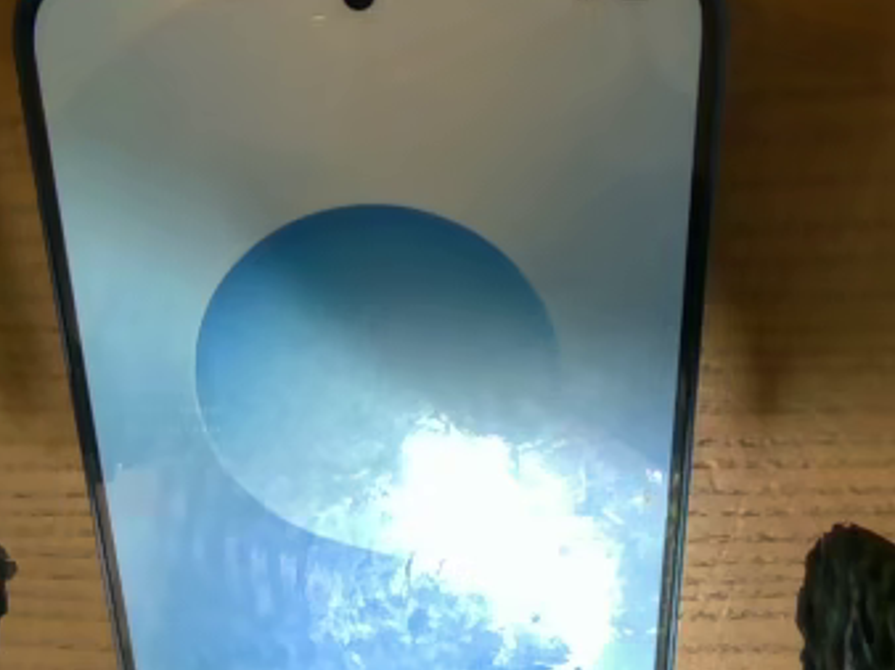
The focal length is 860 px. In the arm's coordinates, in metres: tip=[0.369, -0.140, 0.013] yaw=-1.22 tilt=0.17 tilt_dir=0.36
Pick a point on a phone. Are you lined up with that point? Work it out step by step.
Phone: at (372, 136)
Spot straight below the gripper: (391, 511)
Offset right in the image ≈ -0.002 m
Offset up in the image ≈ 0.048 m
Image right, in the arm's axes = (cos(yaw), sin(yaw)) = (cos(-1.22), sin(-1.22)) = (0.344, -0.939)
Image up, in the arm's axes = (-sin(yaw), cos(yaw)) = (0.939, 0.344)
Move = offset right × image right + offset up × image up = -0.002 × (0.344, -0.939) + 0.048 × (0.939, 0.344) = (0.044, 0.018) m
Goal = tip + move = (0.369, -0.140) + (0.044, 0.018) = (0.413, -0.122) m
Length of the move = √(0.044² + 0.018²) = 0.048 m
Lined up (within 0.02 m)? 0.048 ≥ 0.02, so no
